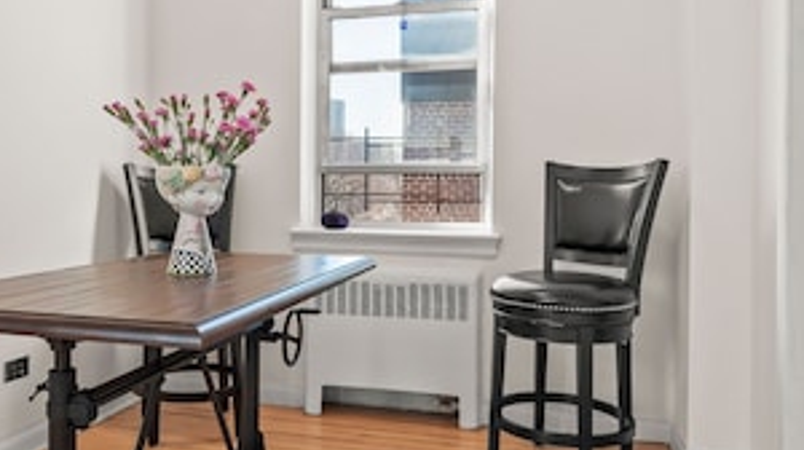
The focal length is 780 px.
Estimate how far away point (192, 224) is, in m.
2.137
